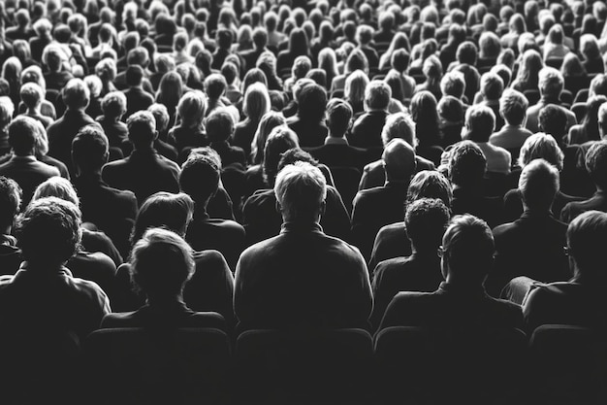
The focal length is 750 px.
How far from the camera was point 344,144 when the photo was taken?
253 inches

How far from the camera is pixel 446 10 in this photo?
55.8ft

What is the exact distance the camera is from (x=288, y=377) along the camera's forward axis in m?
3.05

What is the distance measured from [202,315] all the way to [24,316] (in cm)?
83

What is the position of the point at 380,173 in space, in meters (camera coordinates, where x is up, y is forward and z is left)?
(0.22, 5.78, -0.59)

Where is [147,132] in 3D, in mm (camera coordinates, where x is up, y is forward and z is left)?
(548, 5879, 1221)

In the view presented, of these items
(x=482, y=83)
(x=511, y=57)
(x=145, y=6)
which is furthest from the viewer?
(x=145, y=6)

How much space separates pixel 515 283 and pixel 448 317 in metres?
1.00

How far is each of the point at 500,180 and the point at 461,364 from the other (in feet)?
11.0

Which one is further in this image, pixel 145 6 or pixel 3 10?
pixel 145 6

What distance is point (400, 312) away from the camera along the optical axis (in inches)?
133

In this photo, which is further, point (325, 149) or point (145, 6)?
point (145, 6)

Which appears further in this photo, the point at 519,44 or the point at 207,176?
the point at 519,44

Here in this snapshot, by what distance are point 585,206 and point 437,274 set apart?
1.73m

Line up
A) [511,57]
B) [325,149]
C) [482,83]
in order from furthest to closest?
1. [511,57]
2. [482,83]
3. [325,149]

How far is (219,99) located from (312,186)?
4.88 m

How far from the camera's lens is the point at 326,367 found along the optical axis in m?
3.04

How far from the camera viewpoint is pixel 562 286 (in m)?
3.47

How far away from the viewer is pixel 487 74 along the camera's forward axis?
8.05m

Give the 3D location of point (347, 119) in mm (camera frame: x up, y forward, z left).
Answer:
(702, 6383, -376)

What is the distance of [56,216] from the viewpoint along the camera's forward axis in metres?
3.50

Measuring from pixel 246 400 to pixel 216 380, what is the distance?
0.17 meters

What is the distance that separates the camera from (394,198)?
5184 mm
